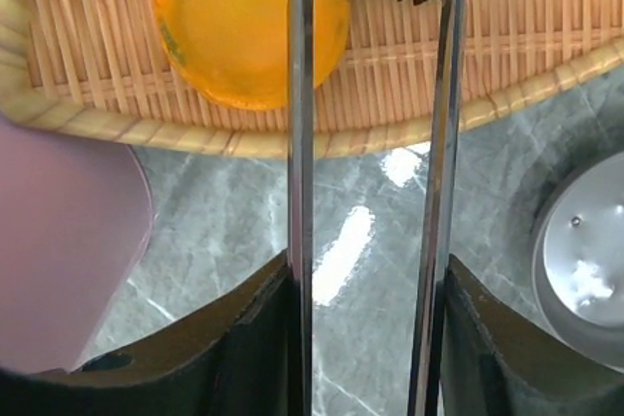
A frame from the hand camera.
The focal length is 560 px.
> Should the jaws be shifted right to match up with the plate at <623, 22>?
Yes
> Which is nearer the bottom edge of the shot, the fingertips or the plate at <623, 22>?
The fingertips.
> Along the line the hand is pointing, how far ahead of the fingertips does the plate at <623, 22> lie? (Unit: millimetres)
Approx. 96 millimetres.
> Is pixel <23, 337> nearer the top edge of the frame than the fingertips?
No.
